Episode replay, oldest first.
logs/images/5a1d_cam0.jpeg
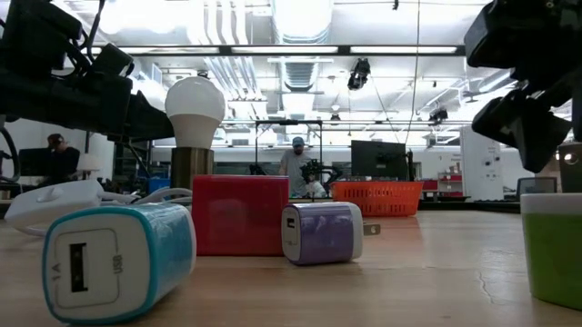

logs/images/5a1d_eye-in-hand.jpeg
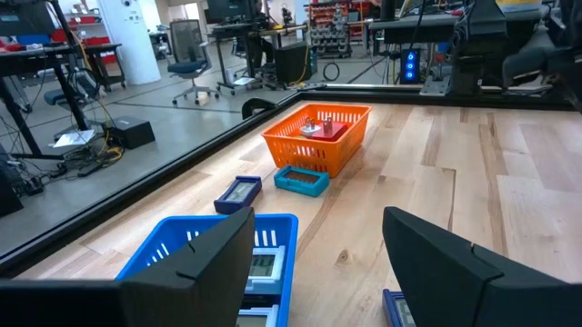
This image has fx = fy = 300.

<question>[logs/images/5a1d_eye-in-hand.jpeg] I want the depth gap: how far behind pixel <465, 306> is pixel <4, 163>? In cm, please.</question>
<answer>207.6 centimetres.</answer>
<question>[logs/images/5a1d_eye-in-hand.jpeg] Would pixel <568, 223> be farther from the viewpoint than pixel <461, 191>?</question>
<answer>Nope.</answer>
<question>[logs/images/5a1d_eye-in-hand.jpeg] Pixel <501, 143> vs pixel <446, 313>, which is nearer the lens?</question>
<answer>Pixel <446, 313>.</answer>
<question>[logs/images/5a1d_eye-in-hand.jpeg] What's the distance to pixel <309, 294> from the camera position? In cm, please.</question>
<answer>23.2 centimetres.</answer>
